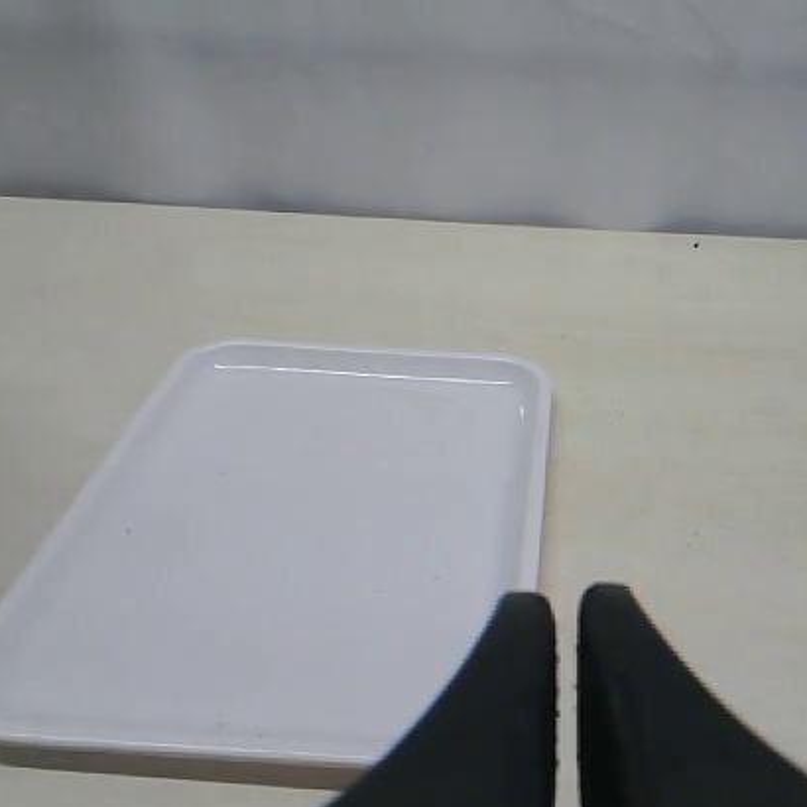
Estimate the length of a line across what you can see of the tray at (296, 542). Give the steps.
Actual span: about 19.2 cm
Edge pixels: (48, 540), (535, 568)
Apparent span = sqrt((535 - 48)^2 + (568 - 540)^2) = 488 px
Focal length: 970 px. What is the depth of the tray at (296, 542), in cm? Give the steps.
Distance = focal length * actual span / apparent span = 970 * 19.2 / 488 = 38.2 cm
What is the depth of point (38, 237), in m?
0.63
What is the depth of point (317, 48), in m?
0.63
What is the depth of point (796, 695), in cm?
34.4
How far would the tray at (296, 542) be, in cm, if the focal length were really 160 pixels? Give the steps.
Distance = focal length * actual span / apparent span = 160 * 19.2 / 488 = 6.3 cm
